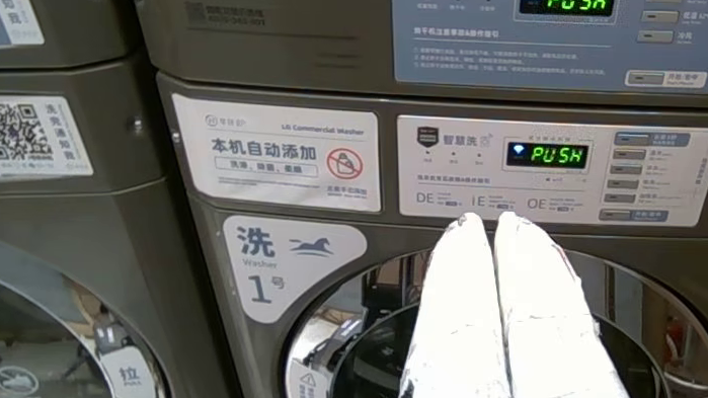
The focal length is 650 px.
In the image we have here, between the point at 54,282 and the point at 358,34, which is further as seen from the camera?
the point at 54,282

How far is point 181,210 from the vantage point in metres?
0.761

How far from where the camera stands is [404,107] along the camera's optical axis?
1.854 ft

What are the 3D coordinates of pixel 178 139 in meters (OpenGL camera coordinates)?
(-0.163, 0.055, -0.658)

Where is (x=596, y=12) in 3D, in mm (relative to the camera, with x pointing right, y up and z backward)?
(182, 140, -491)

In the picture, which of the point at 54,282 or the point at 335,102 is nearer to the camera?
the point at 335,102

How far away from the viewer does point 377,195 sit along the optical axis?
623mm

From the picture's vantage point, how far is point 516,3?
1.631 ft

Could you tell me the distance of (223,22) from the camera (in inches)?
22.02

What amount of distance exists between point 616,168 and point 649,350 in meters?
0.249

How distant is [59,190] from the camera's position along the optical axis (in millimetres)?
716

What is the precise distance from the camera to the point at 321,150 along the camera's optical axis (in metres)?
0.608

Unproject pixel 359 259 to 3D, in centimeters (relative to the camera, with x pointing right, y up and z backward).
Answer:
(0.6, -6.2, -67.4)

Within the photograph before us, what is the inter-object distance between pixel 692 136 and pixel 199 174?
1.484 ft

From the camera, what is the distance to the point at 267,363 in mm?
802

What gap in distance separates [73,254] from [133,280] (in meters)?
0.067

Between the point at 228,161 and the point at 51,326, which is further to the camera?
the point at 51,326

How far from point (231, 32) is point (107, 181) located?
0.238 meters

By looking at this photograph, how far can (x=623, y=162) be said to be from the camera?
55.8 centimetres

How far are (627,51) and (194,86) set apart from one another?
14.25 inches

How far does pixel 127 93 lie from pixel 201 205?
0.405ft
